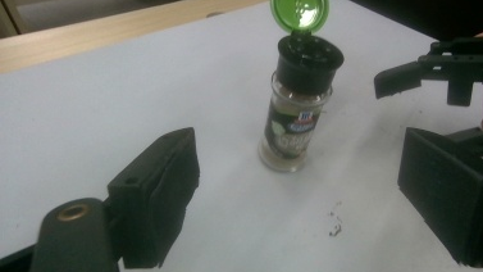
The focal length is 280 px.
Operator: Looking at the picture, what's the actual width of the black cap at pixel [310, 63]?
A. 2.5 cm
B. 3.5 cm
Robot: B. 3.5 cm
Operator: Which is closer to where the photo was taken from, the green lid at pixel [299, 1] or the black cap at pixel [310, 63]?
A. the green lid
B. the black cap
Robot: B. the black cap
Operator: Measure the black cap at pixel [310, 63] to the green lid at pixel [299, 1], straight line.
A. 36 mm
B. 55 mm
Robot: B. 55 mm
